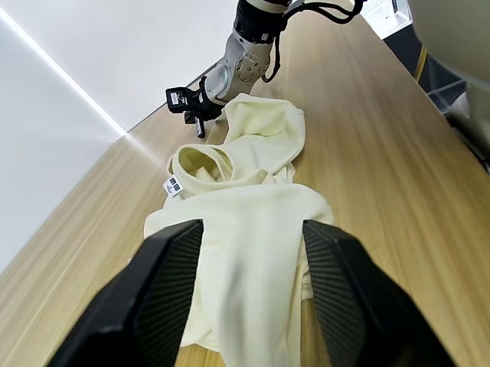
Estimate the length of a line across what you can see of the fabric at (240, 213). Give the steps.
Actual span ≈ 27.6 cm
Opposite edges: (210, 349), (267, 99)
Apparent span = √((267 - 210)² + (349 - 99)²) = 256 px
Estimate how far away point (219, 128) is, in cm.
45.0
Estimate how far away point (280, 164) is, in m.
0.269
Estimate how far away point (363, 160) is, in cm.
23.0
